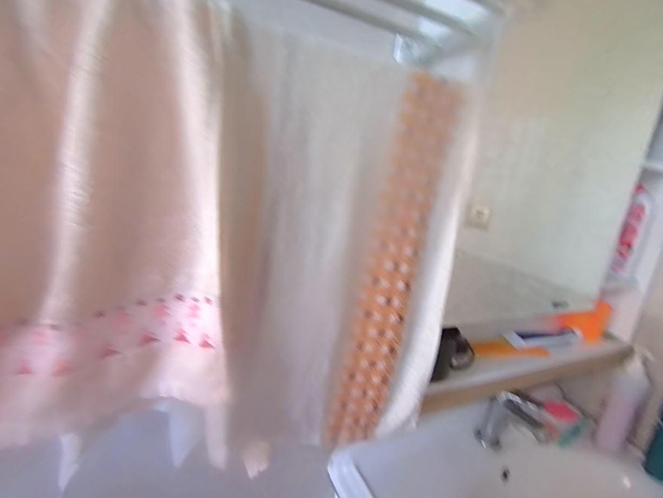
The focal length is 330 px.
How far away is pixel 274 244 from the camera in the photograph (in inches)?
12.08

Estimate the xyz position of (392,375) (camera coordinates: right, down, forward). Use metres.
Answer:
(0.075, 0.157, 0.407)

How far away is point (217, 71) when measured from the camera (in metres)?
0.234

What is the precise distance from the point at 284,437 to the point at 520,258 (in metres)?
1.075

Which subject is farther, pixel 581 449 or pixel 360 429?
pixel 581 449

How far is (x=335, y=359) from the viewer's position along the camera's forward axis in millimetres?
366

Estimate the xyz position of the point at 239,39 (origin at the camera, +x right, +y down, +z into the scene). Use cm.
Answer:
(-6.9, -15.6, 24.2)

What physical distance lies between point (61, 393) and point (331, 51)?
36.0 cm

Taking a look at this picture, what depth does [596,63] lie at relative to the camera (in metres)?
0.950

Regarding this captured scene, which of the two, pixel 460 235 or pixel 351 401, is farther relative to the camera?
pixel 460 235

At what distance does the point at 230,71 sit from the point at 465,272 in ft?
4.073

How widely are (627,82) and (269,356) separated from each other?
119.6cm

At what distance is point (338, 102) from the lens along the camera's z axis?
0.297 meters

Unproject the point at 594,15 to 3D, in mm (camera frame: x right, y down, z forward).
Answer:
(729, -646, 913)

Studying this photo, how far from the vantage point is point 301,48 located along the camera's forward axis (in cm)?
27.1

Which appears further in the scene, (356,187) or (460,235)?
(460,235)

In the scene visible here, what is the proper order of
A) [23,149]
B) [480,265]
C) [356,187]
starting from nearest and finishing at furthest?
[23,149] < [356,187] < [480,265]

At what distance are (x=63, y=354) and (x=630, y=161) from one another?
49.98 inches

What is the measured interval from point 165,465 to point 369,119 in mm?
752

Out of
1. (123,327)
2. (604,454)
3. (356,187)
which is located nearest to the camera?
(123,327)

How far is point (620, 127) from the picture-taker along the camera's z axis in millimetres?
934

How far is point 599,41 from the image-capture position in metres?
0.929

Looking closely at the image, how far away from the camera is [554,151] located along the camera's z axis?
108.1cm
